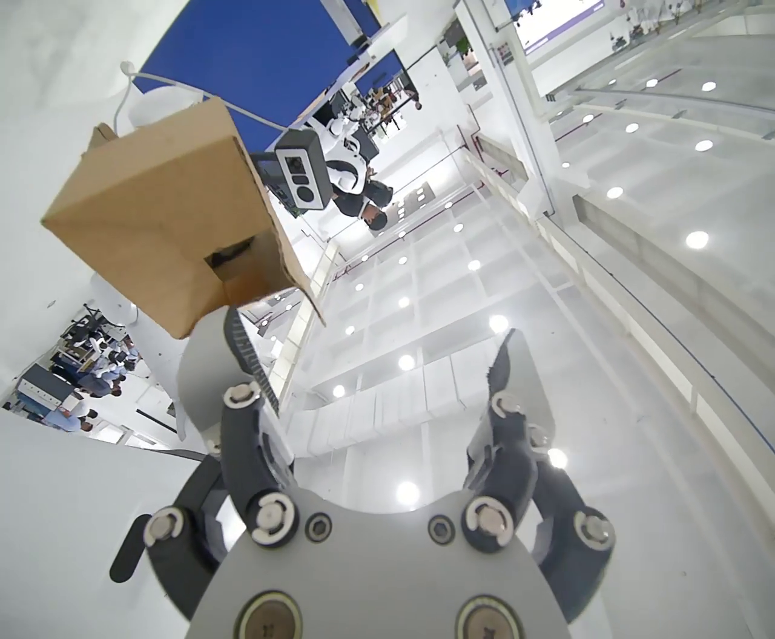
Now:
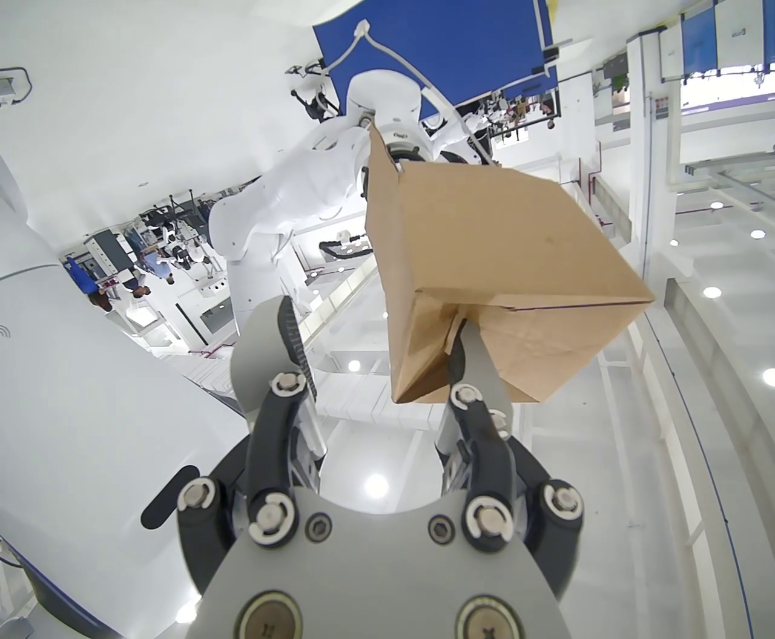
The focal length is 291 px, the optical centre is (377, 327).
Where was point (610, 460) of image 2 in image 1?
[595, 371]
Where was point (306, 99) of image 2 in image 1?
hidden
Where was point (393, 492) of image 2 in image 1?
[424, 495]
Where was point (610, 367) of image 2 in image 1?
[558, 291]
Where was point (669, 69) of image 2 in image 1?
[498, 18]
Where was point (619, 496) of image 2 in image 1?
[617, 398]
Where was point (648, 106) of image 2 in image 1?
[494, 56]
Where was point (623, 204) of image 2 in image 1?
[509, 150]
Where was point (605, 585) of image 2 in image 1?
[643, 482]
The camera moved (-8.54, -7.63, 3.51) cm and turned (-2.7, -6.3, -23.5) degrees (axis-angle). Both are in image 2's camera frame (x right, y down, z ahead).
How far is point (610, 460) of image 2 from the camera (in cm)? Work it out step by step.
In image 1: (595, 371)
Lens distortion: too large to triangulate
Estimated depth ≈ 456.6 cm
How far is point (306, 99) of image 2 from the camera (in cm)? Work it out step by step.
In image 1: hidden, so can't triangulate
Estimated depth ≈ 309.6 cm
